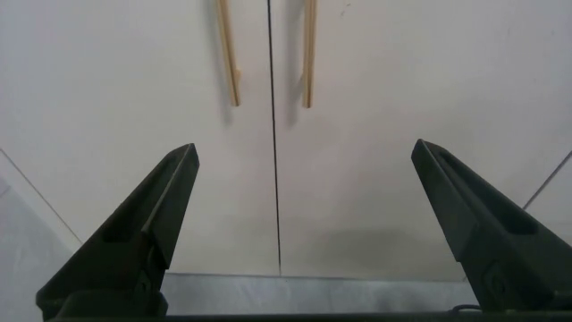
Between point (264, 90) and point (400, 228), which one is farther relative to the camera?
point (400, 228)

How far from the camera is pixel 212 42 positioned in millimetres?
284

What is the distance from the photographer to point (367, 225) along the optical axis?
0.50 metres

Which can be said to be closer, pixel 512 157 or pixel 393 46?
pixel 393 46

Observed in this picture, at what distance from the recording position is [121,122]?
0.35 m

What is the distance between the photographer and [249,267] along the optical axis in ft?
2.05

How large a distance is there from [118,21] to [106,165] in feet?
0.70

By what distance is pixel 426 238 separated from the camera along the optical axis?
53.2 centimetres

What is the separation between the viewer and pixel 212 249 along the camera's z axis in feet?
1.86

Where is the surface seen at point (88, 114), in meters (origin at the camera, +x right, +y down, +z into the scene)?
(-0.236, -0.057, 0.343)

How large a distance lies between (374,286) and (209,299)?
0.44 metres

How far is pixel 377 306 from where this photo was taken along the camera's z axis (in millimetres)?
724

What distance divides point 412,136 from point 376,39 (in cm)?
13.9

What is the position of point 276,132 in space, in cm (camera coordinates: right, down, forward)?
(-1.1, -3.7, 36.1)

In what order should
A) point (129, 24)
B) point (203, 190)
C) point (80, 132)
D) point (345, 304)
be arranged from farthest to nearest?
1. point (345, 304)
2. point (203, 190)
3. point (80, 132)
4. point (129, 24)

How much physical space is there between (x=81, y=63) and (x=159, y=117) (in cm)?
9.2

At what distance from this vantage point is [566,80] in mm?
309

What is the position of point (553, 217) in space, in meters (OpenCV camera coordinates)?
(0.460, 0.095, 0.485)

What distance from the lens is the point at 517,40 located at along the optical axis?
0.919 ft

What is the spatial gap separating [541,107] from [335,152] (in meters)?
0.24

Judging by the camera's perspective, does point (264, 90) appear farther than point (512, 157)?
No

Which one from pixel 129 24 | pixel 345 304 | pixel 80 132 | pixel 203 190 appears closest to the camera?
pixel 129 24

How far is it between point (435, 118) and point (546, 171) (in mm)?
211
